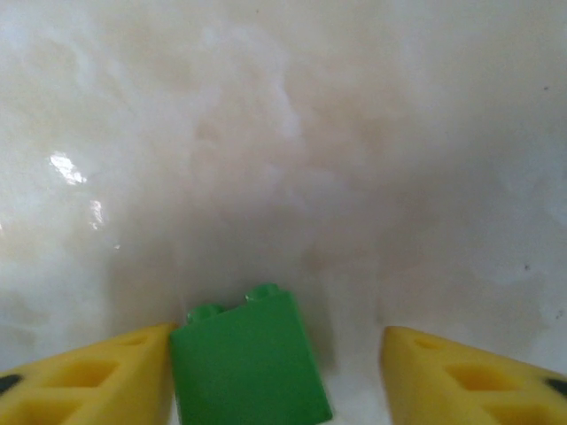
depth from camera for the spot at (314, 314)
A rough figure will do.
4 in.
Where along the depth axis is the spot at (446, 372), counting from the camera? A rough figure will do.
3 in.
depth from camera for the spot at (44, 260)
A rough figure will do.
3 in.
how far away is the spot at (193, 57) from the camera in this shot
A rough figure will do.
3 in.
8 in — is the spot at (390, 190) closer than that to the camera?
Yes.
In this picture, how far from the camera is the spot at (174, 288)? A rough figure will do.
4 in.
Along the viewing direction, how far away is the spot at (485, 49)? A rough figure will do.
3 in.
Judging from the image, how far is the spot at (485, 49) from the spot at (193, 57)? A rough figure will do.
3 in.
